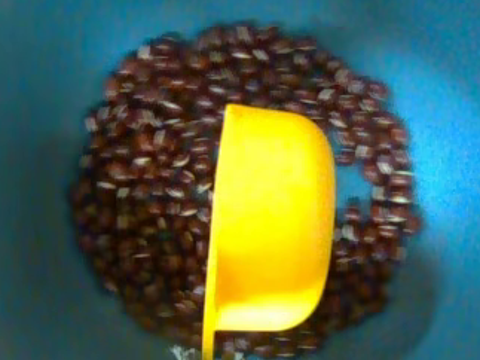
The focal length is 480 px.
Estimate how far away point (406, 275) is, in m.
0.170
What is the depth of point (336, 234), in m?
0.172
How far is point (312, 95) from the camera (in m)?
0.171
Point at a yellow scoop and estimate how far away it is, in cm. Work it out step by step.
Position in the image: (272, 204)
Opposite edges: (262, 329), (281, 111)
Apparent size = sqrt((281 - 262)^2 + (329 - 111)^2) = 219 px
True size ≈ 5.4 cm
Distance from the camera = focal length * true size / apparent size = 480 * 5.4 / 219 = 11.8 cm
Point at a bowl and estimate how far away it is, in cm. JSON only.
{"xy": [461, 14], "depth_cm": 13.7}
